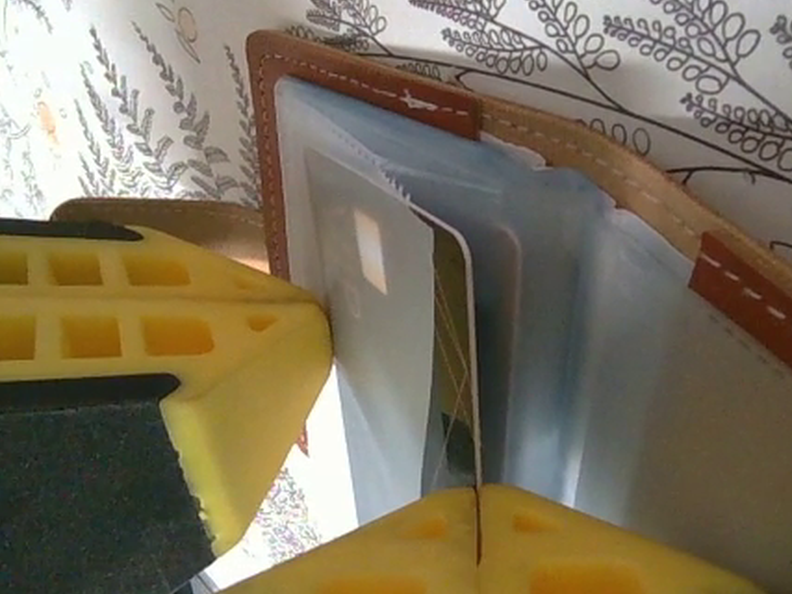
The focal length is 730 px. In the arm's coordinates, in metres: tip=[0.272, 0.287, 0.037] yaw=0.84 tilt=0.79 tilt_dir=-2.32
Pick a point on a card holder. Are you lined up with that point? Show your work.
Card holder: at (746, 422)
Spot straight below the gripper: (556, 459)
Gap right in the image ≈ 0.025 m
Gap up in the image ≈ 0.020 m
Image right, in the arm's axes = (cos(yaw), sin(yaw)) = (cos(0.84), sin(0.84)) = (0.667, 0.745)
Image up, in the arm's axes = (-sin(yaw), cos(yaw)) = (-0.745, 0.667)
Move = gap right × image right + gap up × image up = 0.025 × (0.667, 0.745) + 0.020 × (-0.745, 0.667) = (0.002, 0.032) m
Target = tip + move = (0.272, 0.287) + (0.002, 0.032) = (0.274, 0.319) m
Distance to move = √(0.002² + 0.032²) = 0.032 m
Lined up (within 0.02 m)? 0.032 ≥ 0.02, so no
